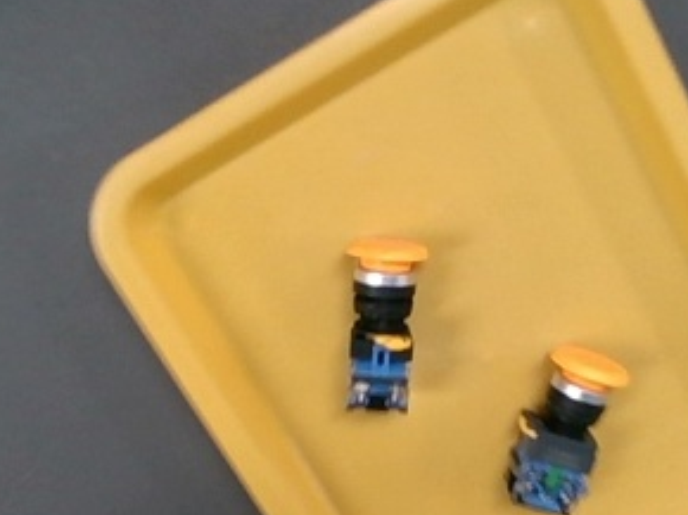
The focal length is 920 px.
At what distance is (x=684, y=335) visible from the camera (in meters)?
0.458

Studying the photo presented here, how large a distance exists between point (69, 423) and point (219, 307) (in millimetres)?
102

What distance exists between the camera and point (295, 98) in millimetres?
427

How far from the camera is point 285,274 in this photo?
0.457m

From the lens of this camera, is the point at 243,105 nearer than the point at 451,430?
Yes

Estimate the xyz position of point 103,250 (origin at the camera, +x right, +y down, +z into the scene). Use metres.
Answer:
(-0.110, -0.003, 0.425)

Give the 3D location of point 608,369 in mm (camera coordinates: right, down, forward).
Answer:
(125, 53, 431)

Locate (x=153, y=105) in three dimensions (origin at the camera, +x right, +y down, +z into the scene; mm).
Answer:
(-91, -71, 451)

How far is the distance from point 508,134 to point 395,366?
12.4 centimetres

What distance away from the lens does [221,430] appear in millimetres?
436

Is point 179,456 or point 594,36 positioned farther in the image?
point 179,456

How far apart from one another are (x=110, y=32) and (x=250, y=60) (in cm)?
6.7

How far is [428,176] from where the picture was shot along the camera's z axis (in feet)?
1.477

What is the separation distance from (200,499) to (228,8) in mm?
246

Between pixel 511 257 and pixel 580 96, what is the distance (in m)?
0.082

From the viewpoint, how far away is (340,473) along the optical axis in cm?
47.0

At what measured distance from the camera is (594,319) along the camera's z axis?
1.502ft

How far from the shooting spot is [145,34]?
44.7 cm

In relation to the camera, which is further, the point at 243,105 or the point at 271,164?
the point at 271,164

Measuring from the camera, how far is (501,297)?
0.457 meters

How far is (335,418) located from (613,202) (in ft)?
0.570
